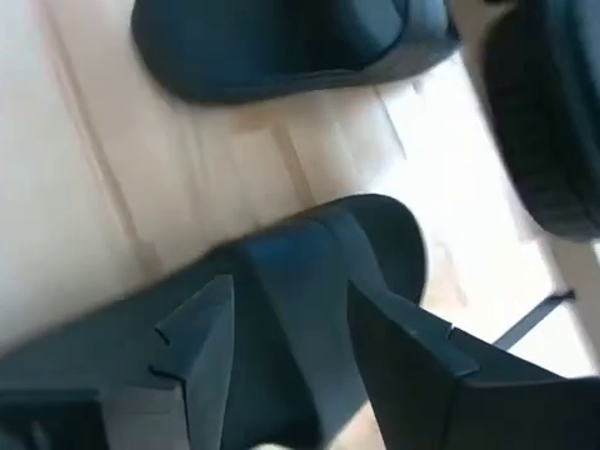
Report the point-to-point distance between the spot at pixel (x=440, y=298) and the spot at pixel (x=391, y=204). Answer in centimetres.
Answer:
9.7
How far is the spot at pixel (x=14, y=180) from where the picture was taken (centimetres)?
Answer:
18.7
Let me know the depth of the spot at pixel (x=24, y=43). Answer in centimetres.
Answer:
20.1
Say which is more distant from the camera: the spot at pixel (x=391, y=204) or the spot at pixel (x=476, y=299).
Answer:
spot at pixel (x=476, y=299)
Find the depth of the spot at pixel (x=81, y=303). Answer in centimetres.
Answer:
19.3
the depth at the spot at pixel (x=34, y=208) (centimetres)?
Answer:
19.0
